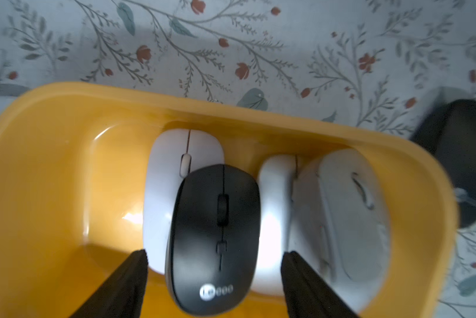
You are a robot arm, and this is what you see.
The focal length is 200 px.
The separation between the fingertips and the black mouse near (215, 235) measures 0.8 in.
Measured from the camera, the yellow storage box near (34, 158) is 4.6 in away.
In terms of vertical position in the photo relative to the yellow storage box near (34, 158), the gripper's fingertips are further down.
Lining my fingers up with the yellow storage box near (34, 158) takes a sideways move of 4.2 in to the left.
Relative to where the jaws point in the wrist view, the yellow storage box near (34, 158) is 1.2 in up.
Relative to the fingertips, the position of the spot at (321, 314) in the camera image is lower.
